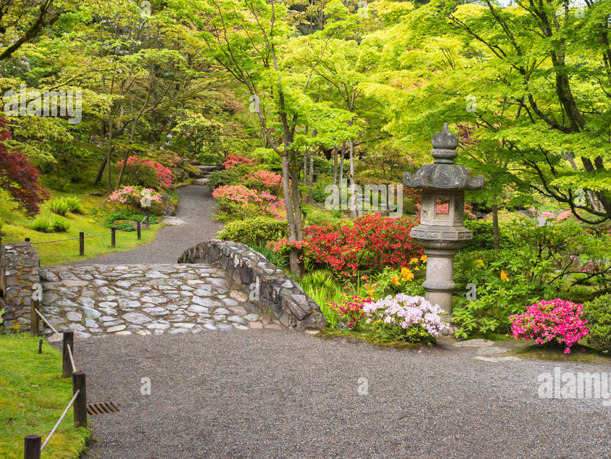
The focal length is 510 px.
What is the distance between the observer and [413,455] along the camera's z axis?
166 inches

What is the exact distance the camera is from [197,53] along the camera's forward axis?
20.3m

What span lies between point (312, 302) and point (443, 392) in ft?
12.5

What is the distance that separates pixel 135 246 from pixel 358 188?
847 centimetres

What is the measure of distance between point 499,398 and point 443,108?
5231 millimetres

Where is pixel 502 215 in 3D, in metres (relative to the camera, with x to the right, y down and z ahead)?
(8.71, -0.62, 21.88)

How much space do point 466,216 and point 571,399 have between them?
1319cm

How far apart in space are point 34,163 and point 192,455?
18.6 m

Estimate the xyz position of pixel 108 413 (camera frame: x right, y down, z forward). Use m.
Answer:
(-1.95, 1.84, 5.39)

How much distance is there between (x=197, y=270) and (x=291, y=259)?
2102 millimetres

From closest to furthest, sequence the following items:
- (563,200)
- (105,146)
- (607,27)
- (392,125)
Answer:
(607,27), (563,200), (392,125), (105,146)

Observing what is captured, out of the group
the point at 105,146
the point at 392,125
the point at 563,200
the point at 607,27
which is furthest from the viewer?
the point at 105,146

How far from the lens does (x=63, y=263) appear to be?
13592 mm

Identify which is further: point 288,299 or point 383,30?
point 383,30

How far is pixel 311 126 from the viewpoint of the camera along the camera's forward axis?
11.3m

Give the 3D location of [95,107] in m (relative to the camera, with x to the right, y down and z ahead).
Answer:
(-6.93, -4.07, 18.13)

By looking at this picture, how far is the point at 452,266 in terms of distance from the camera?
873 cm

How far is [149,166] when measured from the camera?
21.8 meters

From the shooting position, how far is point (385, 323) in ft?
26.2

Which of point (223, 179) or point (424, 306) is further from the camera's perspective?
point (223, 179)

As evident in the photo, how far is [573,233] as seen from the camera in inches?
374

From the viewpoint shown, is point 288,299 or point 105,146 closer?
point 288,299

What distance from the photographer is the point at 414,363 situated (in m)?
6.81
